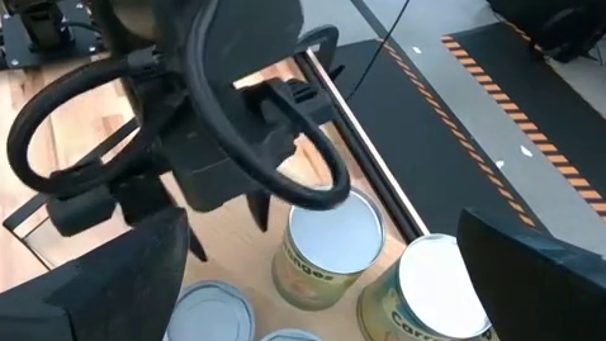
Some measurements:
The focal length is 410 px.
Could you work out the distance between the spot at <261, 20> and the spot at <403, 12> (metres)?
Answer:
About 2.35 meters.
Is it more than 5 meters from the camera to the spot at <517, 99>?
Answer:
nope
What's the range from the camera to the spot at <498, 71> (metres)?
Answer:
2.13 meters from the camera.
